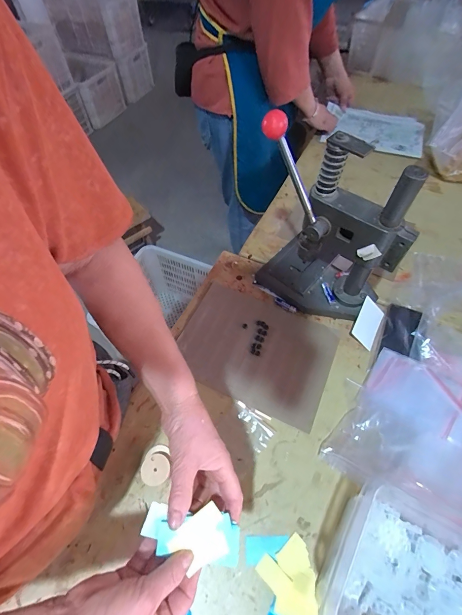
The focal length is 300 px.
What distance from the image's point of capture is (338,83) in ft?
3.254

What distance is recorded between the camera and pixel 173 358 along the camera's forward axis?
1.137ft

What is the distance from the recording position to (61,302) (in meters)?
0.224

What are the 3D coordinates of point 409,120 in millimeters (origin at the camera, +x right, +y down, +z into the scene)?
(626, -655, 1064)

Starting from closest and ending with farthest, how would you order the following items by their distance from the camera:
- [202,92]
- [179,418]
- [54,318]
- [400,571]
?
[54,318] → [179,418] → [400,571] → [202,92]

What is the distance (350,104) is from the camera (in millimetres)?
1037

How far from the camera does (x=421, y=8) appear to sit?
0.887 m

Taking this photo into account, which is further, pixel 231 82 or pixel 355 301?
pixel 231 82

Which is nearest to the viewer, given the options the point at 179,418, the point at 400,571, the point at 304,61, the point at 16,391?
the point at 16,391

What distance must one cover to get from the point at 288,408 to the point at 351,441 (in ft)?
0.347

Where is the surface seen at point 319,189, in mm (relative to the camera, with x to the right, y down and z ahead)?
(142, -189, 489)

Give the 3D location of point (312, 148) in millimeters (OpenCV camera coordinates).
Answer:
(267, -526, 1002)

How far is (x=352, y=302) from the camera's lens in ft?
1.958

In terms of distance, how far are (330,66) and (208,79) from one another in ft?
1.432

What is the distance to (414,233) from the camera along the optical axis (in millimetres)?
448

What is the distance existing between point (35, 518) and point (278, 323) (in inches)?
18.10

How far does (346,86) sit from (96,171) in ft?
3.496

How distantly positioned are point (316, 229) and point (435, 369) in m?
0.310

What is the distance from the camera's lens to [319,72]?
1039mm

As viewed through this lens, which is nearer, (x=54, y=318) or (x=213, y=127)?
(x=54, y=318)

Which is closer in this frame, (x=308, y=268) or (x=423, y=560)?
(x=423, y=560)

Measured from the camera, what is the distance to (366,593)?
14.51 inches

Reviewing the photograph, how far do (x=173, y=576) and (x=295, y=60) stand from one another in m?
0.903
